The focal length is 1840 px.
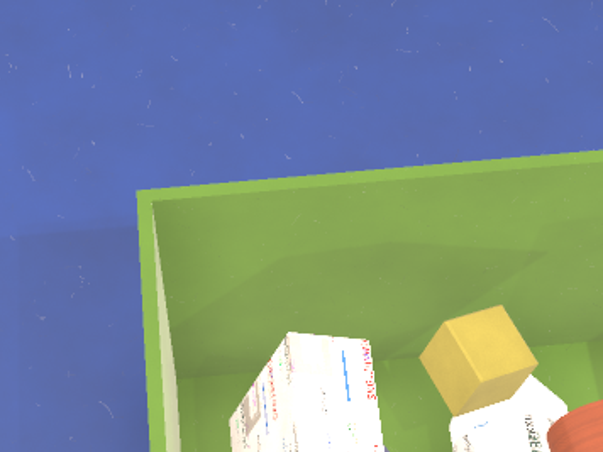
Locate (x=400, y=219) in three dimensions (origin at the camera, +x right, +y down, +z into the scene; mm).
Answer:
(48, -3, 904)

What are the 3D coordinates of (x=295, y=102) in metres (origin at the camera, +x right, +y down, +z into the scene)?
(-0.004, -0.075, 1.121)

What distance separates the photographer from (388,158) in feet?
3.60

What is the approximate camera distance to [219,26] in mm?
1157

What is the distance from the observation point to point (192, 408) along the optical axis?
1.00 meters

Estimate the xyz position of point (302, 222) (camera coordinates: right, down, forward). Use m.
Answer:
(0.000, -0.002, 0.898)

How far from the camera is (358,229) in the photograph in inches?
35.72

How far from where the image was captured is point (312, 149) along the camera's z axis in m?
1.10

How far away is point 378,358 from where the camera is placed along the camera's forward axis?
3.316 ft

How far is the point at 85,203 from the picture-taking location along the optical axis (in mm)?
1080

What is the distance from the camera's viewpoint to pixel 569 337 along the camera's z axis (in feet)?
3.32

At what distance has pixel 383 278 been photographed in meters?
0.95
